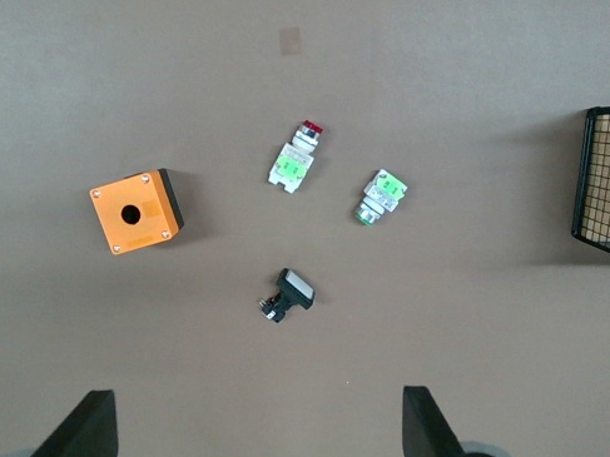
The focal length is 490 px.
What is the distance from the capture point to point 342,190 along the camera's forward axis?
1.923 feet

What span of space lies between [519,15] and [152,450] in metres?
0.717

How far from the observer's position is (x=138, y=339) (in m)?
0.626

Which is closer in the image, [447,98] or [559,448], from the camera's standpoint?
[447,98]

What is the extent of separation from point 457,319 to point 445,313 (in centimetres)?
1.9

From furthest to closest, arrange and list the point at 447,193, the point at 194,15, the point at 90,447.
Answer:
the point at 447,193 > the point at 194,15 > the point at 90,447

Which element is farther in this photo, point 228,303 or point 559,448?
point 559,448

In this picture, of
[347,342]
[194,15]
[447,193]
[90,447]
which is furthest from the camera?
[347,342]

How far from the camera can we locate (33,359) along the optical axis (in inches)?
24.77

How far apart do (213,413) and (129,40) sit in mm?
482

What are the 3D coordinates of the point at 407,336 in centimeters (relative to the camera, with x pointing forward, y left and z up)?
(63.0, -13.2, -13.8)

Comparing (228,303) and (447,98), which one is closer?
(447,98)

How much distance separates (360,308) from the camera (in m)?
0.620

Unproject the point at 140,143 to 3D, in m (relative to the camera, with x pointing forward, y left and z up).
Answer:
(0.570, 0.195, 0.102)

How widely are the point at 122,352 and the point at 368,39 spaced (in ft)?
1.626

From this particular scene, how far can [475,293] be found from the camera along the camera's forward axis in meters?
0.618

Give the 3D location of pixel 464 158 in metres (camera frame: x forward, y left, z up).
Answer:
(0.580, -0.189, 0.084)

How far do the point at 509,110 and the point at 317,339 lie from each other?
364mm

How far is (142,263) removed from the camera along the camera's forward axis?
23.72 inches

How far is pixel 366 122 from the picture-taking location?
0.569m

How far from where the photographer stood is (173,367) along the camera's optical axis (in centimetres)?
63.5

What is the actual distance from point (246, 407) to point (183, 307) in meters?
0.161

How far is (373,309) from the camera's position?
0.621 meters
